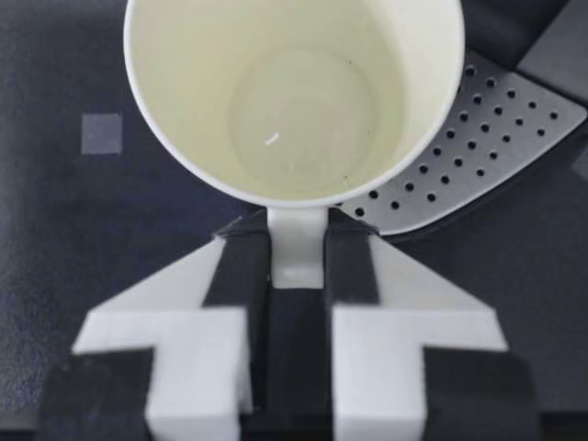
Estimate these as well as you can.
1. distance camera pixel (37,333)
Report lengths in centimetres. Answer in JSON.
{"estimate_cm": 25.8}
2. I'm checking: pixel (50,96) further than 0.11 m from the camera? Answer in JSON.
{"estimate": true}
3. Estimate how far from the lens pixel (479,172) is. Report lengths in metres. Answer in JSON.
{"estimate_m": 0.231}
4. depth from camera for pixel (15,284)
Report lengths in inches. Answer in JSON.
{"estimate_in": 10.3}
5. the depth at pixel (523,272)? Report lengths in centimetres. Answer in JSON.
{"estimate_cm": 25.3}
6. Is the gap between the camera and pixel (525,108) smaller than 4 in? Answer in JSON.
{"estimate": false}
